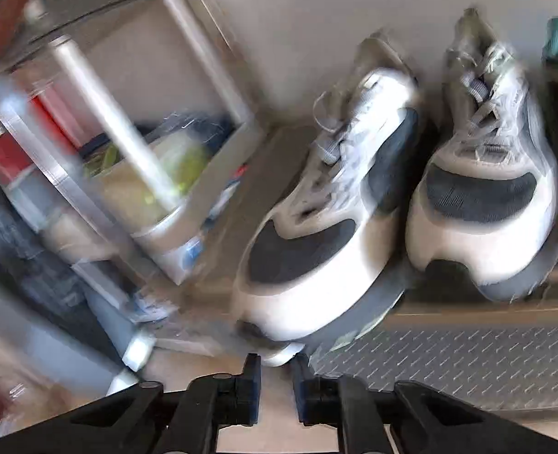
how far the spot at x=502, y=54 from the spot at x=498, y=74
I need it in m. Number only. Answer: 0.028
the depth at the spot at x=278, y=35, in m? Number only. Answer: 0.408
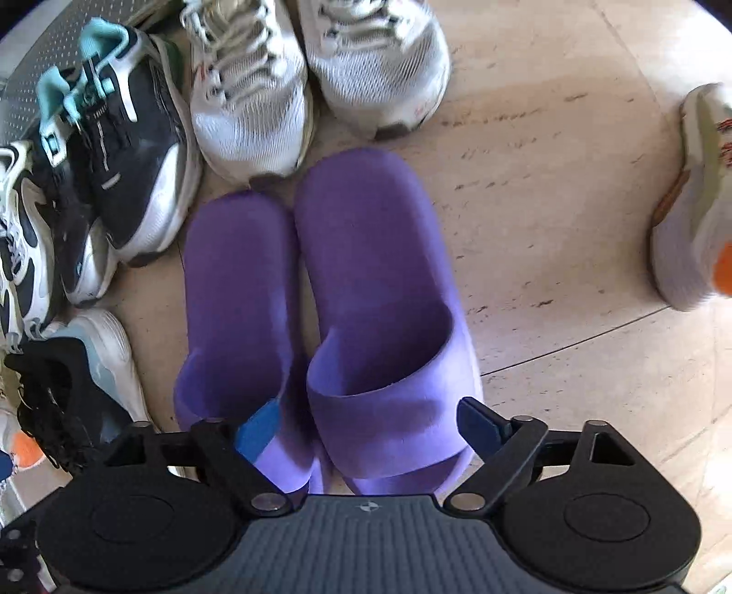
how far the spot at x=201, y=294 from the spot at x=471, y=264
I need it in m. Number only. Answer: 0.193
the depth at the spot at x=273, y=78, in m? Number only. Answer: 0.180
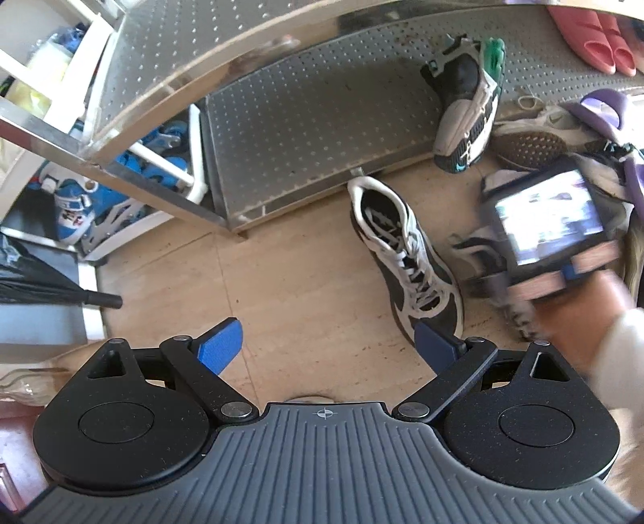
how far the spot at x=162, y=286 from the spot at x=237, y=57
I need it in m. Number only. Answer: 0.469
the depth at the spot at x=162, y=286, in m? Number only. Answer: 0.508
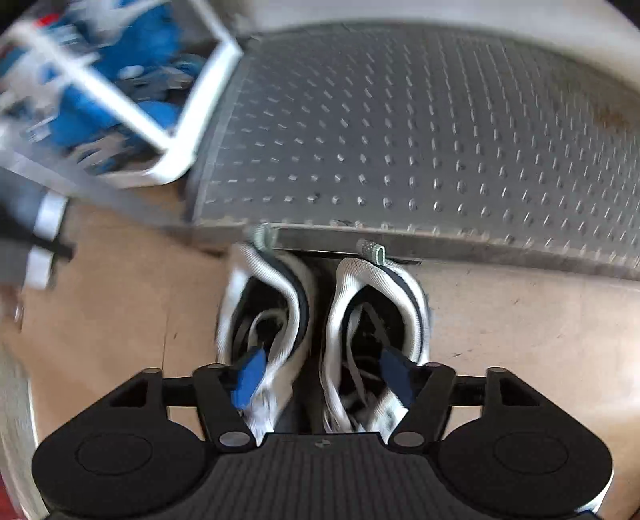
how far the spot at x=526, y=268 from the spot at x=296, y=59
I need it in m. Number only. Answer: 0.343
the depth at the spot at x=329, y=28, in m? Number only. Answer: 0.280
